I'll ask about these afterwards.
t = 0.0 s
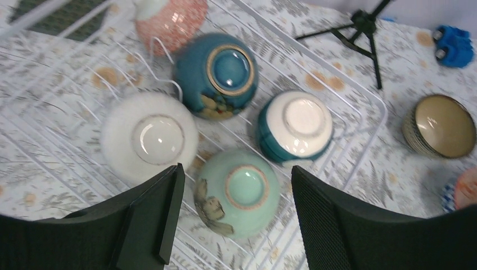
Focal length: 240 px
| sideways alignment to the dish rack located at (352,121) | right 20.4 centimetres |
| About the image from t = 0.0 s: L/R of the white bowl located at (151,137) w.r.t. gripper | left |
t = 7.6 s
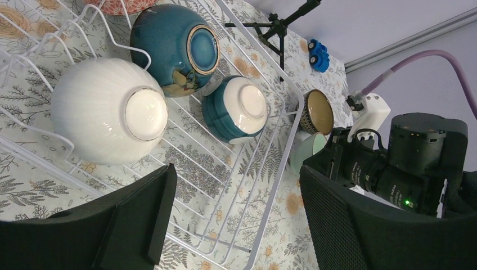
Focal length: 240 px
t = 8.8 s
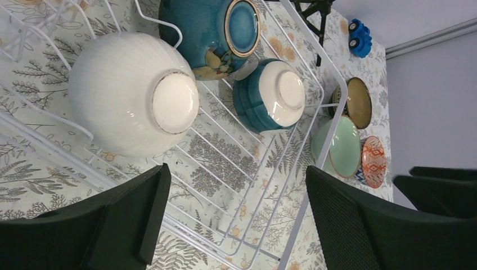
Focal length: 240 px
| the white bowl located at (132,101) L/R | left |
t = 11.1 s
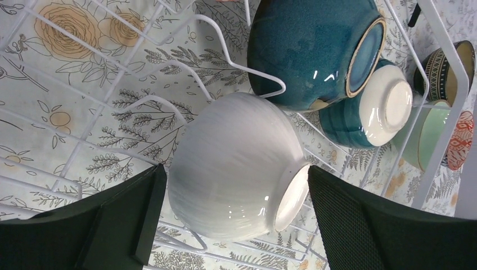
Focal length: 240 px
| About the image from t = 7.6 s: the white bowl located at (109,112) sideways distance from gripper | left 11.6 centimetres |
